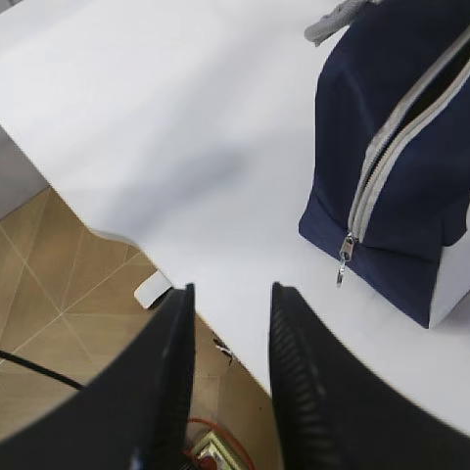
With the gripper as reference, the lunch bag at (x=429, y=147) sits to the right.
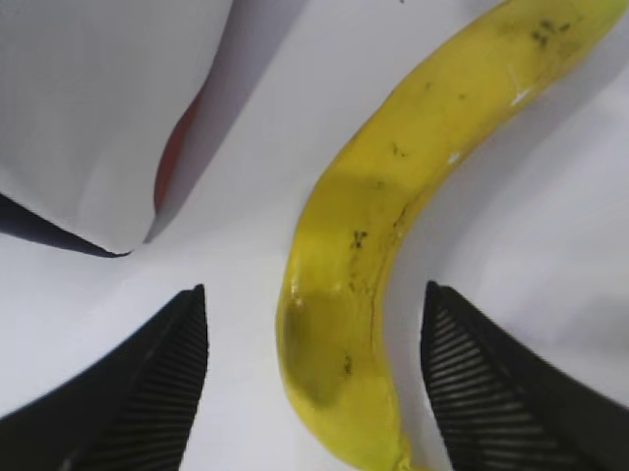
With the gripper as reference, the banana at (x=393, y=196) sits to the right.
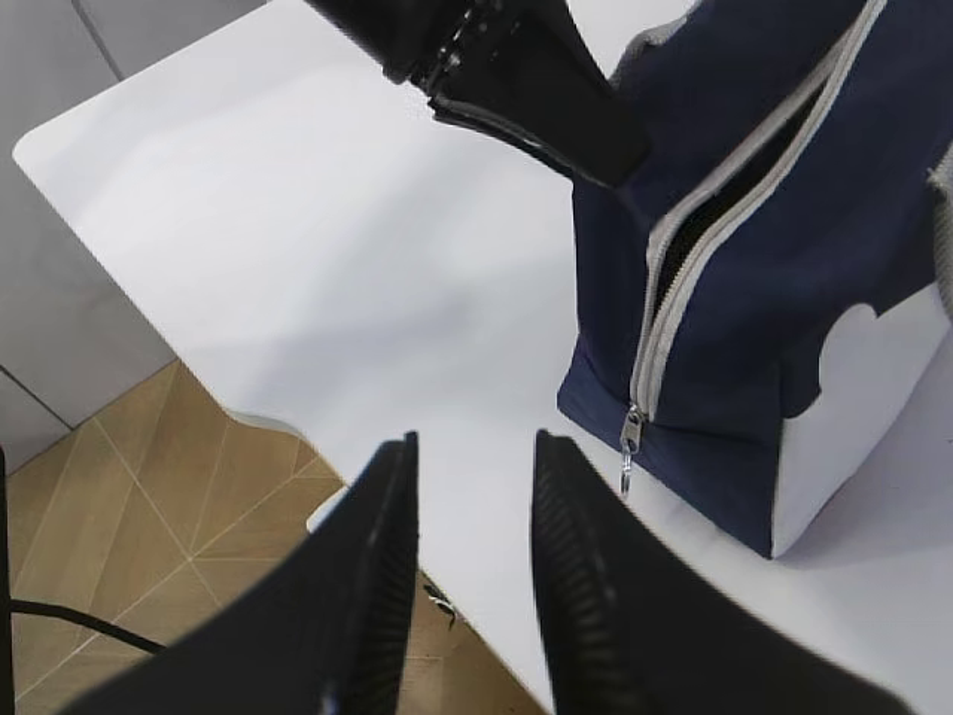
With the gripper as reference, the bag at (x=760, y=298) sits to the right.
